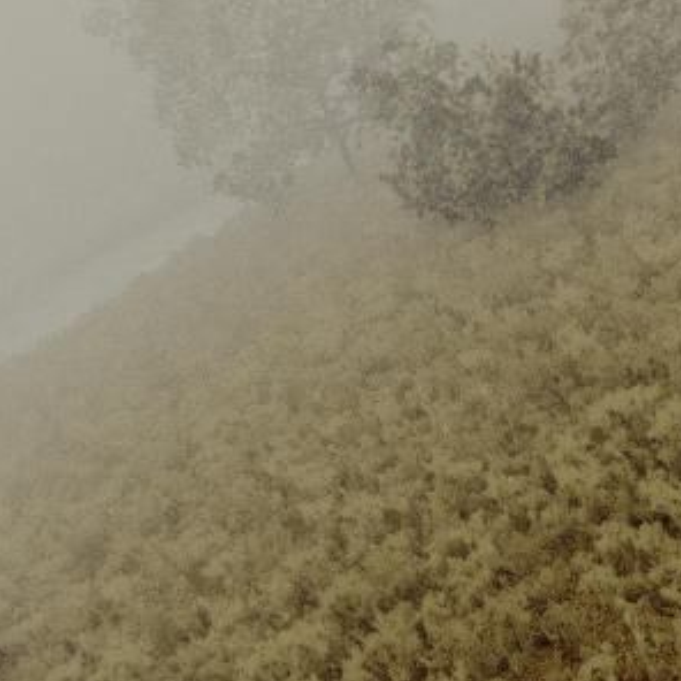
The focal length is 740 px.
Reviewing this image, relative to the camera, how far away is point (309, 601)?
8.38 metres

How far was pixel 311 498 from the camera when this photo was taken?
9582 millimetres

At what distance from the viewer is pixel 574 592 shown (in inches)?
251

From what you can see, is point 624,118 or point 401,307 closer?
point 401,307

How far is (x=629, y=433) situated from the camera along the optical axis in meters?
7.71

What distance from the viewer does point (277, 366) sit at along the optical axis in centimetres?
1491

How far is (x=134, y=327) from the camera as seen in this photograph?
81.3ft

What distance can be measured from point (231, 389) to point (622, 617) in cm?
1043

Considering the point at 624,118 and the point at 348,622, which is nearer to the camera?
the point at 348,622

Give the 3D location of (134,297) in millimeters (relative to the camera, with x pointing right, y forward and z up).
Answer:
(-7567, 30358, 1518)

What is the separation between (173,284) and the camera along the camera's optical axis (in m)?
28.2

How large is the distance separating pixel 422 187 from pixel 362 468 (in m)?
9.43

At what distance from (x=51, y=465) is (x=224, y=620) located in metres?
8.99

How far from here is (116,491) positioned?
14.1 metres

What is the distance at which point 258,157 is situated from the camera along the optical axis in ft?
96.0

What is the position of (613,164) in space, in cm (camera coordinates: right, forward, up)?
(623, 1613, 398)

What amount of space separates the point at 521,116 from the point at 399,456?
7.74 m

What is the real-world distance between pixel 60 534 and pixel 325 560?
673 cm

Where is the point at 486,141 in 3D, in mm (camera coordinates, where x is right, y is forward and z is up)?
(3219, 15753, 4235)

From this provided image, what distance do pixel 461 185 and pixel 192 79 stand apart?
14.4 metres

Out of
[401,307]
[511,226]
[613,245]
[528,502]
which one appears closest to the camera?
[528,502]

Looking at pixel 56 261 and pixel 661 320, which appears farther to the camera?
pixel 56 261

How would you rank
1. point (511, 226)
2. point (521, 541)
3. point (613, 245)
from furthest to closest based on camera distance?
point (511, 226), point (613, 245), point (521, 541)
